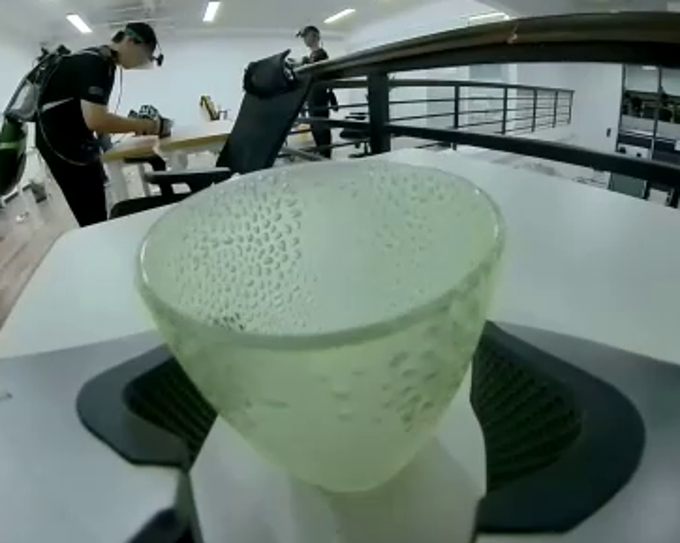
depth of the surface at (592, 55) = 10in
depth reading for the surface at (489, 57) = 15in
the surface at (254, 89) to the surface at (602, 196) straight line = 50in
